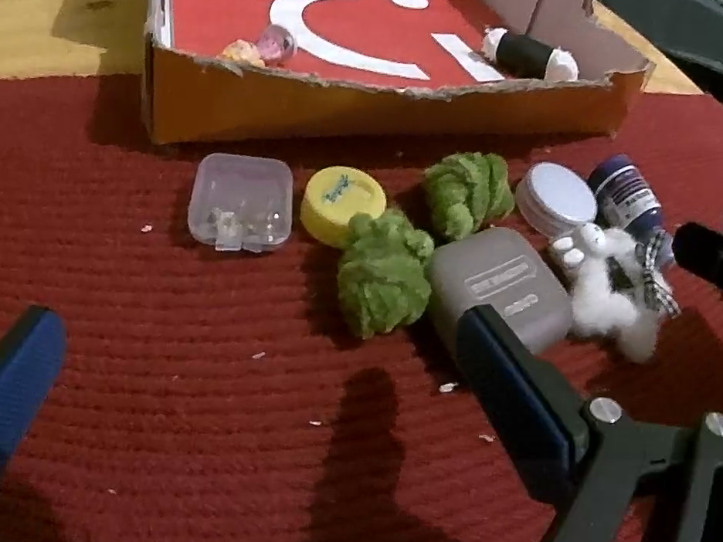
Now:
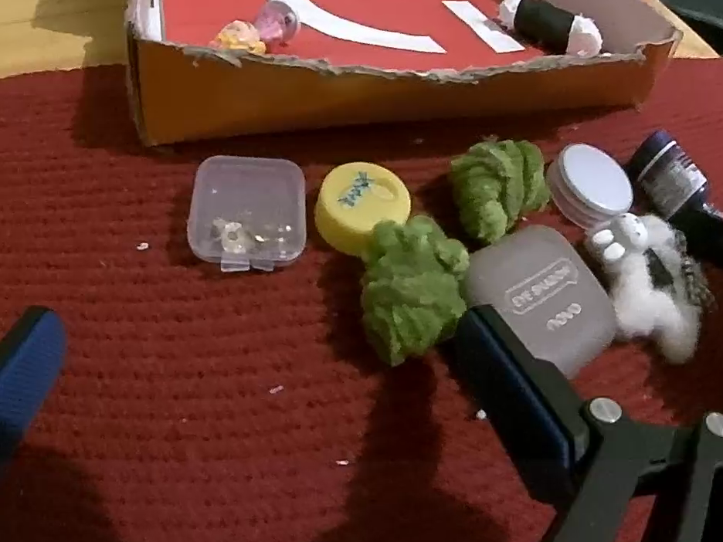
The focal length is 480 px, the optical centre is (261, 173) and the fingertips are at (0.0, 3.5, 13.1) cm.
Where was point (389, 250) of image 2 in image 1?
[363, 236]
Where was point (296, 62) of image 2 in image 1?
[290, 74]
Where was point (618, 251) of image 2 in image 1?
[577, 255]
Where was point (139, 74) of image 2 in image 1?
[153, 78]
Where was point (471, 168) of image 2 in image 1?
[442, 175]
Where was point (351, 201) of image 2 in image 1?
[333, 197]
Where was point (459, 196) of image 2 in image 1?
[430, 199]
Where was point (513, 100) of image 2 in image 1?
[487, 122]
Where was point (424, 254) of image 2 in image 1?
[393, 240]
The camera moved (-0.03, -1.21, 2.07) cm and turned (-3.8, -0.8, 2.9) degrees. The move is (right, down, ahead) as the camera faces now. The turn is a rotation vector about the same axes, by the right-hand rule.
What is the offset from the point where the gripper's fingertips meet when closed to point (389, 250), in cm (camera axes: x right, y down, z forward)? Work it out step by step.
In image 1: (363, 236)
Lens distortion: small
Without the rotation = (363, 236) rotated by (3.8, 0.8, -2.9) degrees = (372, 199)
Disparity in y = 199 - 250 = -51 px
Pixels from centre = 199 - 173 = 26 px
Depth = (focal length * move down - pixels from centre * move ahead) / disparity = (480 * (-1.21) - 26 * 2.07) / (-51) = (-580.8 - 53.82) / (-51) = -634.62 / (-51) = 12.4 cm
Right of the camera ~ 3.5 cm
Down from the camera ~ 2.1 cm
Offset = (right, down, depth) - fingertips = (3.5, 2.1, 12.4) - (0.0, 3.5, 13.1) = (3.5, -1.4, -0.7) cm
Between the fingers? maybe
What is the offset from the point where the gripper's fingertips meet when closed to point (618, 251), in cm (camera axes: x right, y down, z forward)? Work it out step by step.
In image 1: (577, 255)
Lens distortion: too large to triangulate
Depth ~ 13.6 cm
Right of the camera ~ 12.9 cm
Down from the camera ~ 2.8 cm
Offset = (right, down, depth) - fingertips = (12.9, 2.8, 13.6) - (0.0, 3.5, 13.1) = (12.9, -0.7, 0.5) cm
Between the fingers? no
